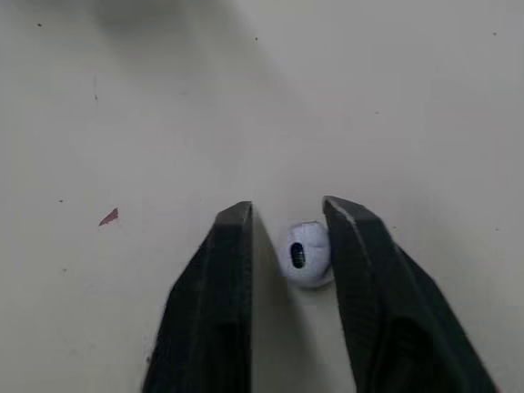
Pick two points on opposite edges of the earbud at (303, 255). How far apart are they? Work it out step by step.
Real size ≈ 1.7 cm
Opposite edges: (298, 222), (308, 287)
Apparent size = √((308 − 298)² + (287 − 222)²) = 66 px
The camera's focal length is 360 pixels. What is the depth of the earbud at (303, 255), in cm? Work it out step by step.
Depth = focal length × real size / apparent size = 360 × 1.7 / 66 = 9.3 cm
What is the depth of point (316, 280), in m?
0.09
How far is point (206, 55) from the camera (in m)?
0.13
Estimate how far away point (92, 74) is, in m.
0.13
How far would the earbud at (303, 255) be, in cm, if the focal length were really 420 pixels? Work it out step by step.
Depth = focal length × real size / apparent size = 420 × 1.7 / 66 = 10.8 cm
